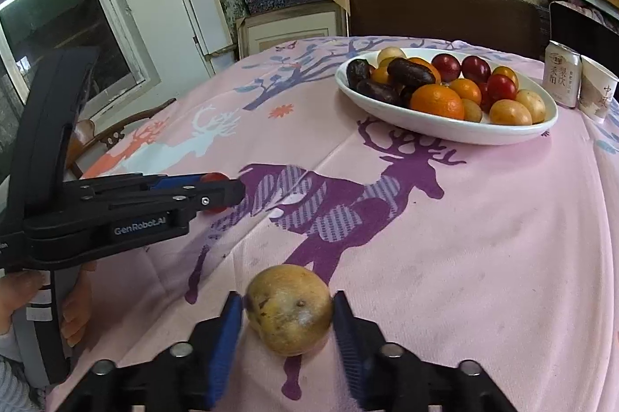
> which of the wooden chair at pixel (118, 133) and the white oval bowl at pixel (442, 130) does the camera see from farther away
The wooden chair.
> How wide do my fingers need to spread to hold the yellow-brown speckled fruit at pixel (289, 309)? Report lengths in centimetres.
4 cm.
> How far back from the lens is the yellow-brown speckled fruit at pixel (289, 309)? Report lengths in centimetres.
11 cm.
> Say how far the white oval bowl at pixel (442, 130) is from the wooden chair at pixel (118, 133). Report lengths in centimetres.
115 cm.
